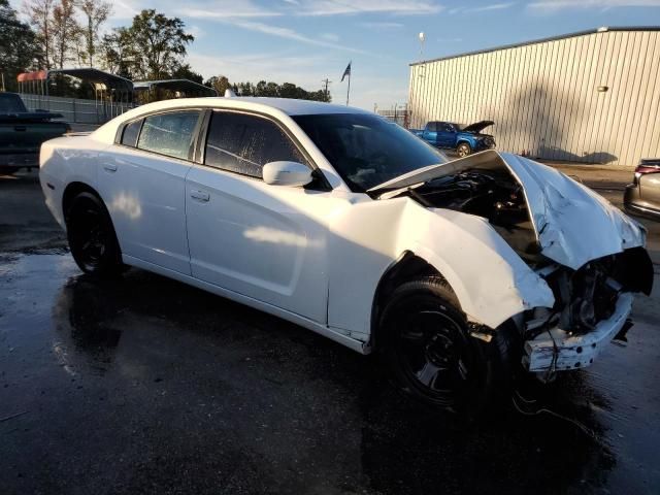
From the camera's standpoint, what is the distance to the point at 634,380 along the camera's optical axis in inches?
130

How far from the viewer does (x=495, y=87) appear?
28.4 metres

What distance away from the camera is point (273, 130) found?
11.6ft

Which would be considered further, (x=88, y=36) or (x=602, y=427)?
(x=88, y=36)

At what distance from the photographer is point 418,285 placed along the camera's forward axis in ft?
8.89

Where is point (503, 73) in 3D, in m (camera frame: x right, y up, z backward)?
(9.30, 9.30, -27.92)

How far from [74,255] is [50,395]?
2.32 m

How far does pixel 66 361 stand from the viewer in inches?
130

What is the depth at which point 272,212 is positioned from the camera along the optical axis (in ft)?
10.8

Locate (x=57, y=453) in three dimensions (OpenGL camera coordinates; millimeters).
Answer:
(-1269, -957, -2426)

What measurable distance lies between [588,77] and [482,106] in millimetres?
5798

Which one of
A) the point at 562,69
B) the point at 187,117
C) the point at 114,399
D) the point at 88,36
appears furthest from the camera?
the point at 88,36

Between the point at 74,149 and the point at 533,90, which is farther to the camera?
the point at 533,90

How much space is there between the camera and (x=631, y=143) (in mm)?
24359

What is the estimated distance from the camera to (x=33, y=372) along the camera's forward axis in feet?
10.4

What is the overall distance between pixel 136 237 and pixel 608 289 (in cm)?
347

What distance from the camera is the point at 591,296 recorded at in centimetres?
280

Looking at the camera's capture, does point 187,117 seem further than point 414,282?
Yes

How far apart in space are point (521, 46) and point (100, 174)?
27.3 m

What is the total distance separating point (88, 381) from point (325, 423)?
146cm

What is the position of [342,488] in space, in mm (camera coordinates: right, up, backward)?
(55, -1036, -2244)

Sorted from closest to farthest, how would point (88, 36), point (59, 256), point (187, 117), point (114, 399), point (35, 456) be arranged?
point (35, 456)
point (114, 399)
point (187, 117)
point (59, 256)
point (88, 36)

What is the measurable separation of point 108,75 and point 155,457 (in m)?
26.0
